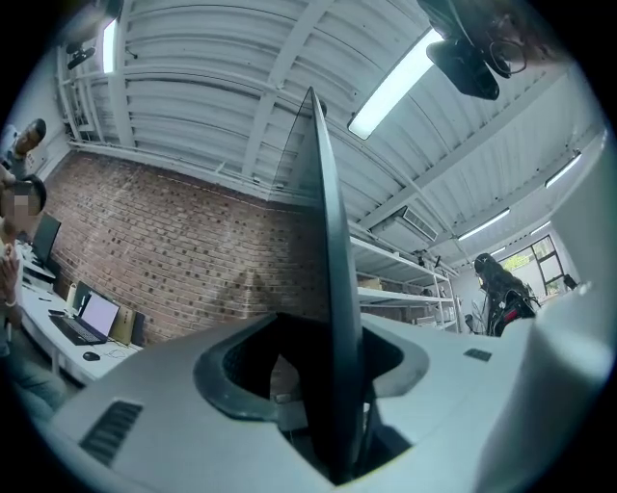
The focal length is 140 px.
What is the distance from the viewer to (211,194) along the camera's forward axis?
1.429 m

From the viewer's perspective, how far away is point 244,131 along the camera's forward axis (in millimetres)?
1292

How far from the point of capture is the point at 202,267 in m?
1.124

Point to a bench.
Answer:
[46, 324]

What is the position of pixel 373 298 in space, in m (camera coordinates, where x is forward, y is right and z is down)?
(1.300, 0.625, 0.535)

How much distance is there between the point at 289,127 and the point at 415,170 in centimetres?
164.5

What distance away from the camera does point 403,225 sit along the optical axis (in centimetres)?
204.9

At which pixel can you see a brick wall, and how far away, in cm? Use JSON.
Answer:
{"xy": [193, 250], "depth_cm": 113.0}

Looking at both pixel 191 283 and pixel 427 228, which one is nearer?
pixel 191 283

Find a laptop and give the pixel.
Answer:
[92,318]

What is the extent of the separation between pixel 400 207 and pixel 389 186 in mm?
354

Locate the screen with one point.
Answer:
(323, 212)

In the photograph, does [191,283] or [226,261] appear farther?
[226,261]

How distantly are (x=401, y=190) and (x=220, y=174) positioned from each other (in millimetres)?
2366

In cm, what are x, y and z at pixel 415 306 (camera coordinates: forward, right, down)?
(225.8, 198.3, 117.7)

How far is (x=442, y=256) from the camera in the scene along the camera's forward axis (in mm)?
3315

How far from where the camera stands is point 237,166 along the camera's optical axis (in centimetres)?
168.1

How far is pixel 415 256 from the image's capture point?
293.2cm

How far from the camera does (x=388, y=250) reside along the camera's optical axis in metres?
2.583

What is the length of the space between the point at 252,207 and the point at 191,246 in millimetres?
791

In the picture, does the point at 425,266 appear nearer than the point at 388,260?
No
